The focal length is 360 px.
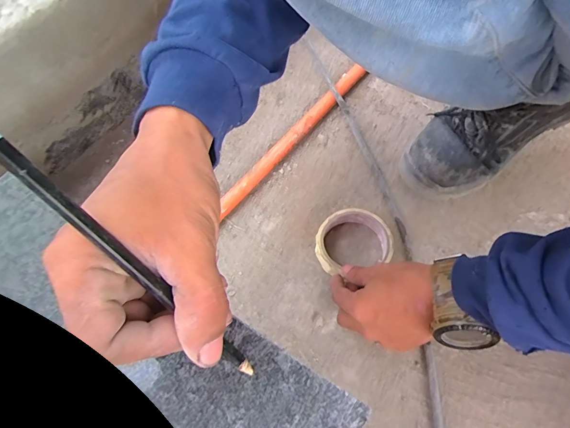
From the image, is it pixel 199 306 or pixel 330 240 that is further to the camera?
pixel 330 240

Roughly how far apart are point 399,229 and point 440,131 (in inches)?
5.37

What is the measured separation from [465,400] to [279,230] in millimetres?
277

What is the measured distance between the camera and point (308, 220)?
1.546ft

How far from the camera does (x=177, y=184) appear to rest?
0.162 m

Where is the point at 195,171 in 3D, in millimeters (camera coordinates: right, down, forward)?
(-44, -20, 171)

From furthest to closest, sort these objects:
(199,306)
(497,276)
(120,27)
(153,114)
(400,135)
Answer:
1. (400,135)
2. (120,27)
3. (497,276)
4. (153,114)
5. (199,306)

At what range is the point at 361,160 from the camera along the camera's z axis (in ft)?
1.684

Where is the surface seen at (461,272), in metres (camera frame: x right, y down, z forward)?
(0.143, 0.047, 0.290)

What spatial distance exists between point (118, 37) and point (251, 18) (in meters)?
0.299

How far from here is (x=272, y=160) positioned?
19.44 inches

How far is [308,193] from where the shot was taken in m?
0.490

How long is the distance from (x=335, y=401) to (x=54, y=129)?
45.6 cm

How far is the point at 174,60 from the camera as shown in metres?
0.196

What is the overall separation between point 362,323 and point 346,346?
0.270 feet

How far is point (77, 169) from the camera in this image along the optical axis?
0.485 meters

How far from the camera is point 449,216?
1.556 ft

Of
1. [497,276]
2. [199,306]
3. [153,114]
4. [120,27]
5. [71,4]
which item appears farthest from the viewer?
[120,27]

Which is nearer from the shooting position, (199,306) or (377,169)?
(199,306)

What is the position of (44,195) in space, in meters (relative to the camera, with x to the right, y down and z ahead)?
(-0.086, -0.006, 0.125)

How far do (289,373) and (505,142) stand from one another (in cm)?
38.7

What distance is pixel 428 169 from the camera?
0.442 meters

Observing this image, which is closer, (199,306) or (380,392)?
(199,306)
